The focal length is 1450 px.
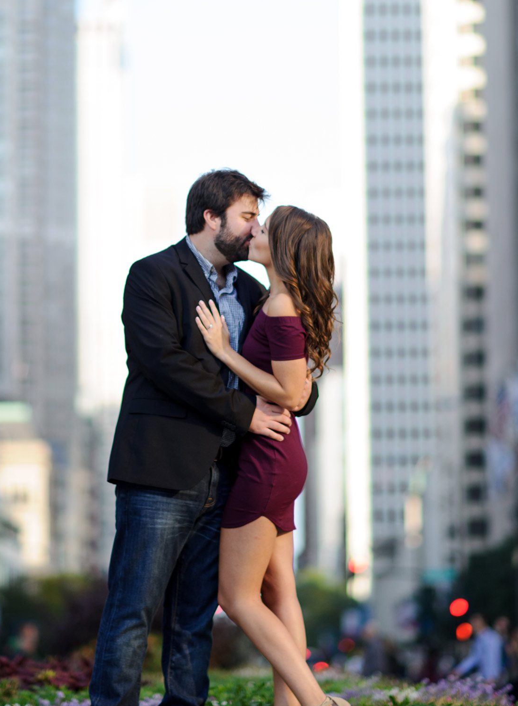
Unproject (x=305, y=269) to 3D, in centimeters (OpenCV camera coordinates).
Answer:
(20, -36, 631)

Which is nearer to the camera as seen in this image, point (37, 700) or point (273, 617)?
point (273, 617)

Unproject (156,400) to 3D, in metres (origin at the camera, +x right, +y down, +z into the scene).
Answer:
(-0.43, 0.20, 6.15)

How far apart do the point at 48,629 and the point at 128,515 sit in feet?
59.8

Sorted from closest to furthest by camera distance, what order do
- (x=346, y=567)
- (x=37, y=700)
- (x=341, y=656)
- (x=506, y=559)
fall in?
1. (x=37, y=700)
2. (x=346, y=567)
3. (x=341, y=656)
4. (x=506, y=559)

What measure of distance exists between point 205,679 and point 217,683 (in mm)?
4323

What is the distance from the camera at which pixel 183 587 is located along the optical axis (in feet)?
20.7

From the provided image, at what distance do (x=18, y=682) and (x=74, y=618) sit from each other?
482 inches

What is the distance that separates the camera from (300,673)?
618 centimetres

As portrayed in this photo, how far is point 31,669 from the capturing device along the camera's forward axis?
1043 centimetres

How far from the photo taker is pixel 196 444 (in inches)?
241

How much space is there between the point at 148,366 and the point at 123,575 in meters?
0.88

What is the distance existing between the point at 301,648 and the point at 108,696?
3.28 ft

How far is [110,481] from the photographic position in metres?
6.10

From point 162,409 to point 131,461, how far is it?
26cm

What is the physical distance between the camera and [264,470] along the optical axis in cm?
627

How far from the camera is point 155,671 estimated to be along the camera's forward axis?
16211 mm

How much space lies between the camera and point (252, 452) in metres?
6.30

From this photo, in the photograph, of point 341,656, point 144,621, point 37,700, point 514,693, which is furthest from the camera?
point 341,656

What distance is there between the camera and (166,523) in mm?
6091

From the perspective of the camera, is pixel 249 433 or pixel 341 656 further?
pixel 341 656

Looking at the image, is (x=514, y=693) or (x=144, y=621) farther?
(x=514, y=693)

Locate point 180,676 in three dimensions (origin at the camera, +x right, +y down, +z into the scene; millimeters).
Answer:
(-337, 1388, 6239)
